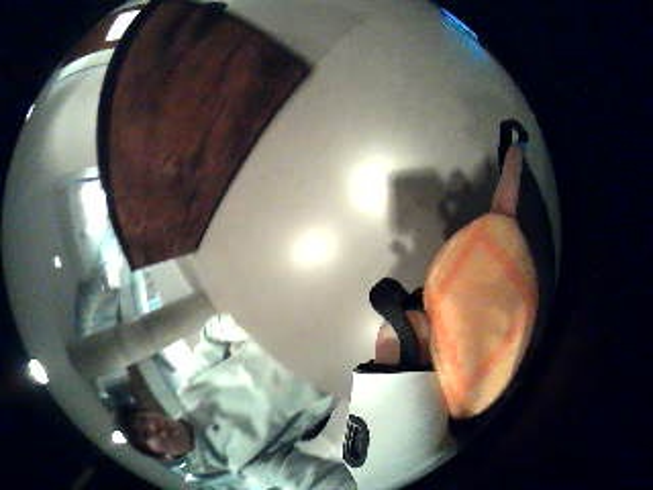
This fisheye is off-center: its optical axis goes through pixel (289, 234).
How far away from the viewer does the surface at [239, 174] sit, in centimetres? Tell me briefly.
About 19 centimetres.
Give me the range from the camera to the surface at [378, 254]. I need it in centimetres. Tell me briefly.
Roughly 11 centimetres from the viewpoint.
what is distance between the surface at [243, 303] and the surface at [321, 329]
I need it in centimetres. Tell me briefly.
roughly 14 centimetres
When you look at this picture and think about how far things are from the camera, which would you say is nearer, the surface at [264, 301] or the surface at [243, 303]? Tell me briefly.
That would be the surface at [264, 301].
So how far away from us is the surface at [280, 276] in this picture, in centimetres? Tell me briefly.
Somewhere near 18 centimetres.
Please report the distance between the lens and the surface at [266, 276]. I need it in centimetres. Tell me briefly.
About 19 centimetres.
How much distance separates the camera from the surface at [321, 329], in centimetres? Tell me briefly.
Its depth is about 16 centimetres.
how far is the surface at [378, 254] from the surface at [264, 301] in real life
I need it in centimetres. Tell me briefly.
About 16 centimetres.
